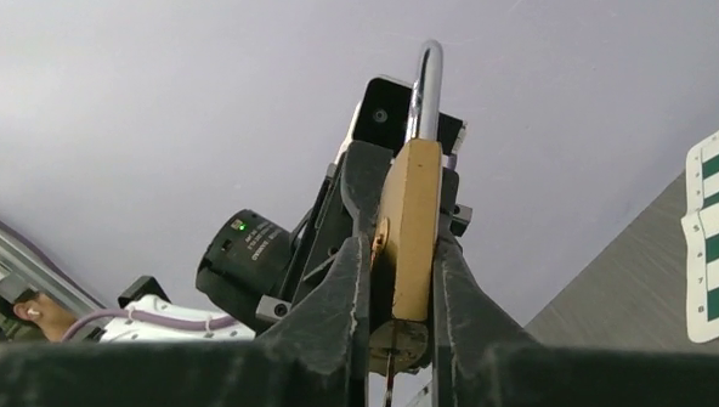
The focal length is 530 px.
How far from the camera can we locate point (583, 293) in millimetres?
615

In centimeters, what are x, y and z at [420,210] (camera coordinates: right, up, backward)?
(1.6, -0.2, -13.2)

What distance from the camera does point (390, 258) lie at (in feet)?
0.428

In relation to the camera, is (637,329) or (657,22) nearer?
(637,329)

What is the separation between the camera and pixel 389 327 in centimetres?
12.1

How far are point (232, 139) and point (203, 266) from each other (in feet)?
1.405

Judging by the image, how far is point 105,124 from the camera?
0.738m

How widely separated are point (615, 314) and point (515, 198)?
0.225m

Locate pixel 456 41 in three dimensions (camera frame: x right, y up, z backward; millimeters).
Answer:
(128, 213, -678)

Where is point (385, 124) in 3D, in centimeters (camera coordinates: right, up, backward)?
(1.5, 4.4, -29.3)

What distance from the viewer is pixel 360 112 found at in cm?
29.1

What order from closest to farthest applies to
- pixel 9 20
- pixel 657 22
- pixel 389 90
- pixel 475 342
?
pixel 475 342 → pixel 389 90 → pixel 657 22 → pixel 9 20

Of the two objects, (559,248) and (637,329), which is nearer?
(637,329)

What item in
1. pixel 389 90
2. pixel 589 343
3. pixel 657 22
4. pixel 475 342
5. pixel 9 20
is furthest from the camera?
pixel 9 20

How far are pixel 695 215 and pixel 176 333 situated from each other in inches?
20.73

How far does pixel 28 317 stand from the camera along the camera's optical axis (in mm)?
755

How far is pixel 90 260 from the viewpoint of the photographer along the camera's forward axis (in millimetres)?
783

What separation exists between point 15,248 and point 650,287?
0.804 meters

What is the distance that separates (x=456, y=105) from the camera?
0.696 meters

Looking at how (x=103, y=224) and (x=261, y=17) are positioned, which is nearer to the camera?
(x=261, y=17)

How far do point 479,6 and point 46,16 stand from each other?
0.558 m

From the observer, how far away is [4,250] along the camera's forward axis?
2.497 ft

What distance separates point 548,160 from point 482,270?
7.10 inches
